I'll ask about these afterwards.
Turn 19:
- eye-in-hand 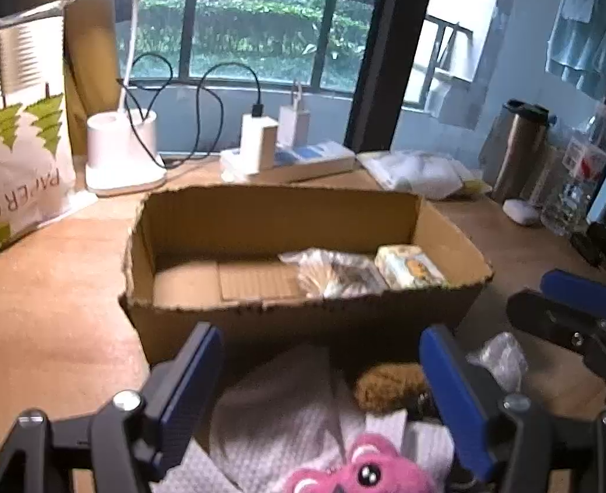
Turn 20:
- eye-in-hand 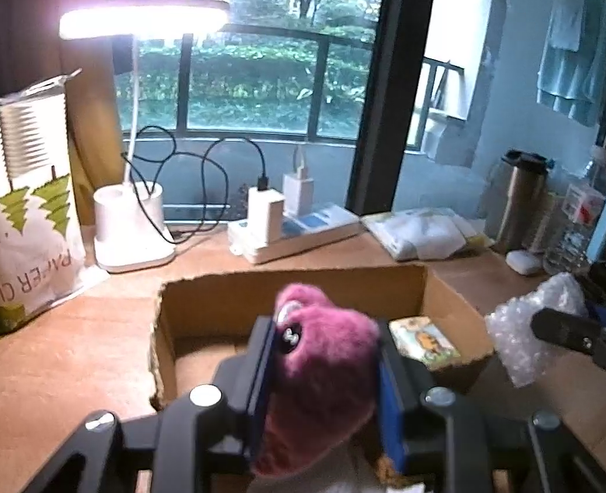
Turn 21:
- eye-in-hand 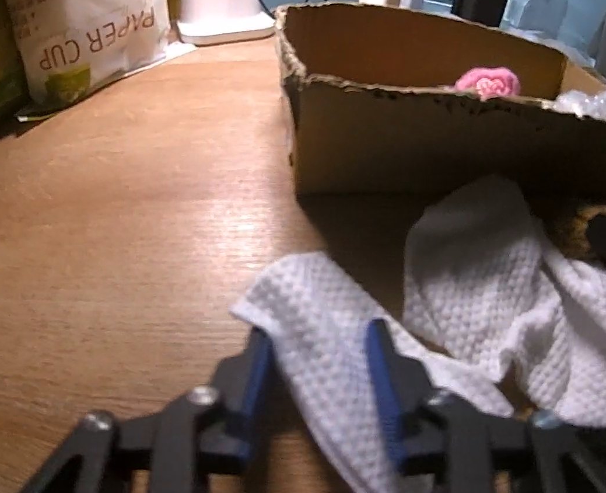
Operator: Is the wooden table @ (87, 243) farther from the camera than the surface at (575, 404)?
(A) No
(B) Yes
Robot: (B) Yes
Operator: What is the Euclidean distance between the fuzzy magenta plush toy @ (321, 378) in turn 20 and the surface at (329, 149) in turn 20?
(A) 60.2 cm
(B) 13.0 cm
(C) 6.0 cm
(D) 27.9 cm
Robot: (A) 60.2 cm
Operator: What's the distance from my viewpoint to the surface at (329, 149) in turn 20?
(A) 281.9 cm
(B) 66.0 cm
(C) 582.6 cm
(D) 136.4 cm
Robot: (B) 66.0 cm
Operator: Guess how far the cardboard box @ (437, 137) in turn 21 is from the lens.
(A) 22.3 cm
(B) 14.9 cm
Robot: (B) 14.9 cm
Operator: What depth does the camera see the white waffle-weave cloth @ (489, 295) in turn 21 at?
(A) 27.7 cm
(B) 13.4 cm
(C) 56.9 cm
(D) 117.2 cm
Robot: (B) 13.4 cm
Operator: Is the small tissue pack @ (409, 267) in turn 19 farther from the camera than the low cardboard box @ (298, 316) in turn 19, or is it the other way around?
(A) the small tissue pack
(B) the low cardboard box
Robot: (A) the small tissue pack
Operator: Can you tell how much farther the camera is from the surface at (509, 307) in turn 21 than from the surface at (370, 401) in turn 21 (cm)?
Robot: 2.7 cm
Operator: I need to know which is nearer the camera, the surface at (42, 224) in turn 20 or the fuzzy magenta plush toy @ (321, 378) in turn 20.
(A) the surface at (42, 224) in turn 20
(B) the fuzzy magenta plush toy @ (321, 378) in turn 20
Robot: (B) the fuzzy magenta plush toy @ (321, 378) in turn 20
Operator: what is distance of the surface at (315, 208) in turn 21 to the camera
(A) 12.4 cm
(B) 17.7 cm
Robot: (B) 17.7 cm
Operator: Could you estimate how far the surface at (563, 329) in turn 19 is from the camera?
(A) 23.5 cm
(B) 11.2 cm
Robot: (B) 11.2 cm
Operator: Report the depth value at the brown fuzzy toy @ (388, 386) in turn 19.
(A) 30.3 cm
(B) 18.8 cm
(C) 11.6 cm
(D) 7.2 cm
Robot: (B) 18.8 cm
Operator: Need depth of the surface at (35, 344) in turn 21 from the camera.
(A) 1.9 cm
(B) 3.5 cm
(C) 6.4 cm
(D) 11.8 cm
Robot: (D) 11.8 cm
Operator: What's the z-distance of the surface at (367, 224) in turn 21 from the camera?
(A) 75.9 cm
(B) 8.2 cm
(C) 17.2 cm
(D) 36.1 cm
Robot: (C) 17.2 cm
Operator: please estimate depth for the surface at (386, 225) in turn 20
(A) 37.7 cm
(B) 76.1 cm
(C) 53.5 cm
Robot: (C) 53.5 cm
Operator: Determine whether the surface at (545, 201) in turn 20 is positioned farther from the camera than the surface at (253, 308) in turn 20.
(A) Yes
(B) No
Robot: (A) Yes
